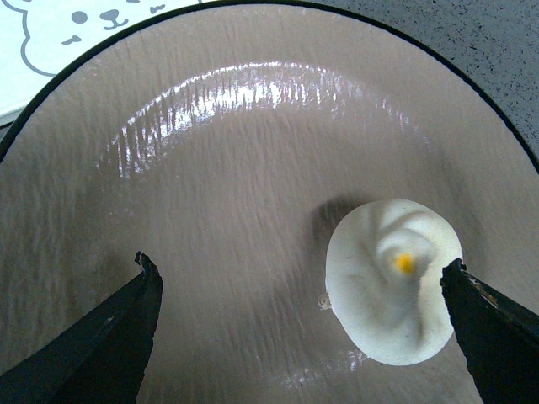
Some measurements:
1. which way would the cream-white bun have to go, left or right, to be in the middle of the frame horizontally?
left
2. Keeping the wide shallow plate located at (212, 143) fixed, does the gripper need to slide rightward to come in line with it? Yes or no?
no
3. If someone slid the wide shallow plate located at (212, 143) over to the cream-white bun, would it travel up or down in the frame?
down
